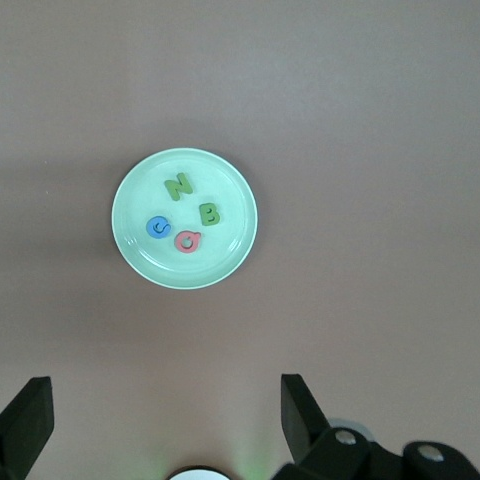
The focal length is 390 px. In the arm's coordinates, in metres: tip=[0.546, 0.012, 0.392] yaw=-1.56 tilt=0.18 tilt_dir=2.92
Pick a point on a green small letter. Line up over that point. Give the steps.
Green small letter: pixel (182, 185)
Where the gripper would land: (193, 202)
Offset right in the image ≈ -0.015 m
Offset up in the image ≈ 0.024 m
Image right, in the arm's axes = (cos(yaw), sin(yaw)) = (cos(-1.56), sin(-1.56)) = (0.011, -1.000)
Image up, in the arm's axes = (-sin(yaw), cos(yaw)) = (1.000, 0.011)
Move = offset right × image right + offset up × image up = -0.015 × (0.011, -1.000) + 0.024 × (1.000, 0.011) = (0.024, 0.015) m
Goal = tip + move = (0.546, 0.012) + (0.024, 0.015) = (0.570, 0.027) m
Length of the move = √(0.024² + 0.015²) = 0.028 m
Lined up to begin with (within 0.02 m)? 0.028 ≥ 0.02, so no
